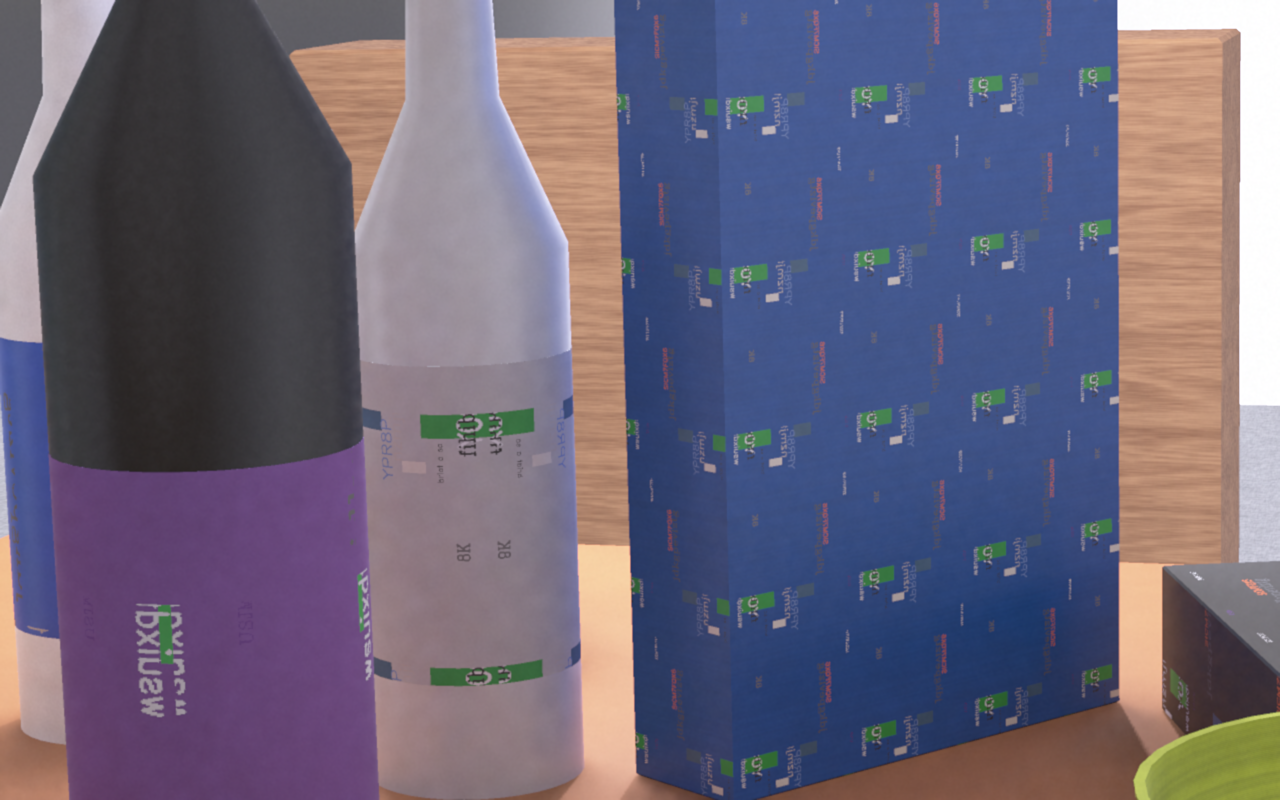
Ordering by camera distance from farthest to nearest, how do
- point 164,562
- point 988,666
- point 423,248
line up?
1. point 988,666
2. point 423,248
3. point 164,562

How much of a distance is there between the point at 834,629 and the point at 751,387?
0.095 meters

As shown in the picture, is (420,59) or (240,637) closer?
(240,637)

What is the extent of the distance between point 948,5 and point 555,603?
0.246 metres

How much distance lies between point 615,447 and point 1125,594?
1.542 meters

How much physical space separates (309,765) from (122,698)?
54 mm

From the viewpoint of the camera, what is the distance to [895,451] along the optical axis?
3.518 feet

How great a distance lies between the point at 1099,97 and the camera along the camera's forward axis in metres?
1.117

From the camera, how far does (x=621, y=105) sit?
1.043m

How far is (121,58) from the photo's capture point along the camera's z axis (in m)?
0.834

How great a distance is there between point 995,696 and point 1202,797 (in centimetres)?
24.8

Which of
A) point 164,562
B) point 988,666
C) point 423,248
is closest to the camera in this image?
point 164,562

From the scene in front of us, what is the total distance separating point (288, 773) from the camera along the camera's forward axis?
0.851 m

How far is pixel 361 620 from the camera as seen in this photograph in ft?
2.855

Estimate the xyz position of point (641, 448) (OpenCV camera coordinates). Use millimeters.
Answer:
(1, 17, 1058)

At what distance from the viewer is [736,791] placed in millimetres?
1043

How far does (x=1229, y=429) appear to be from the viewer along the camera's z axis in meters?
2.777

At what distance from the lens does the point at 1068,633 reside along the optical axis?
3.735ft

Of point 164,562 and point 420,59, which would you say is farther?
point 420,59

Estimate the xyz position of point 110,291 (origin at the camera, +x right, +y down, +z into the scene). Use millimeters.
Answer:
(-141, -29, 826)

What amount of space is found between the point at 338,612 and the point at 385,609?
20.4 centimetres

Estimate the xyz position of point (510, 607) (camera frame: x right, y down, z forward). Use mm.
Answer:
(-44, 70, 1052)

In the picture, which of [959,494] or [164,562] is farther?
[959,494]
